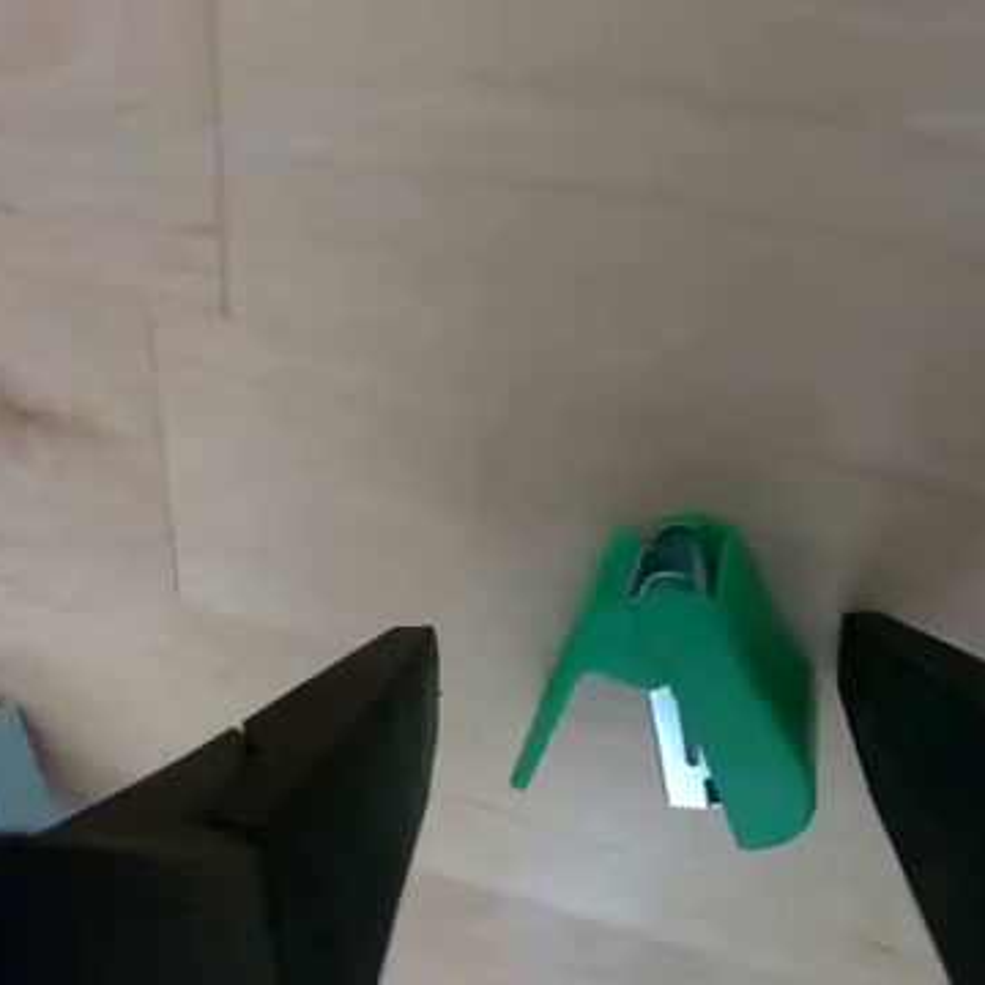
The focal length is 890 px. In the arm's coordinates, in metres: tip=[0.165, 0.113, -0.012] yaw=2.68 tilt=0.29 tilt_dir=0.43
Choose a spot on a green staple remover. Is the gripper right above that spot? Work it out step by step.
Green staple remover: at (688, 679)
Where the gripper would land: (645, 650)
Error right in the image ≈ 0.005 m
Error up in the image ≈ 0.006 m (measured parallel to the ground, though from here the point appears below the landing spot)
Image right, in the arm's axes = (cos(yaw), sin(yaw)) = (cos(2.68), sin(2.68)) = (-0.895, 0.445)
Image up, in the arm's axes = (-sin(yaw), cos(yaw)) = (-0.445, -0.895)
Move = error right × image right + error up × image up = 0.005 × (-0.895, 0.445) + 0.006 × (-0.445, -0.895) = (-0.007, -0.003) m
Goal = tip + move = (0.165, 0.113) + (-0.007, -0.003) = (0.158, 0.110) m
Length of the move = √((-0.007)² + (-0.003)²) = 0.008 m
Lined up (within 0.02 m)? 0.008 < 0.02, so yes
